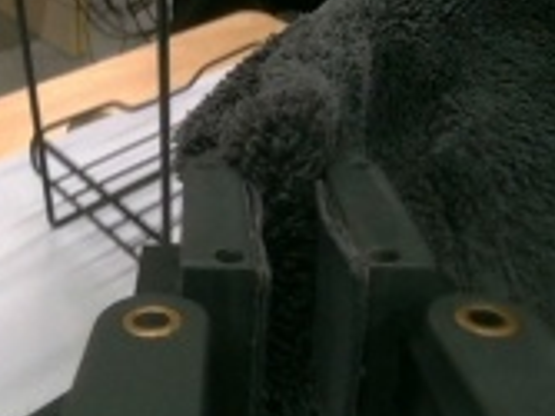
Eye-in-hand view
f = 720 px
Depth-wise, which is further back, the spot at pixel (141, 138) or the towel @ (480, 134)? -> The spot at pixel (141, 138) sits farther back.
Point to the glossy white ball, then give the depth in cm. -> I don't see the glossy white ball anywhere in the frame.
